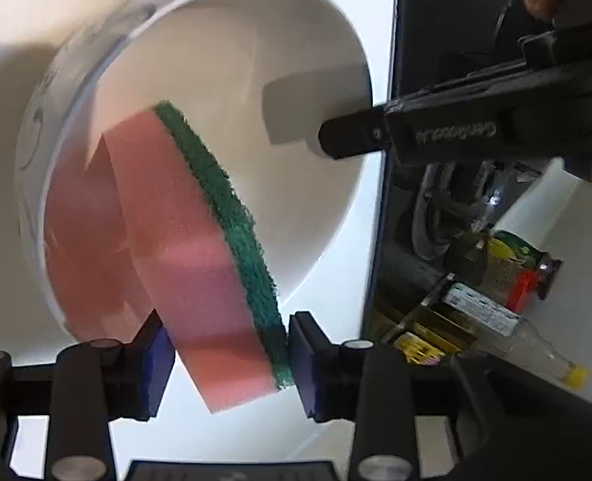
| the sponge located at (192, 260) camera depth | 4in. |
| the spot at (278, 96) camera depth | 8in. |
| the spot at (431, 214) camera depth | 19in. |
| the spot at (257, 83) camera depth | 8in. |
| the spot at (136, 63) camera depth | 7in. |
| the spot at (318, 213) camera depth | 9in. |
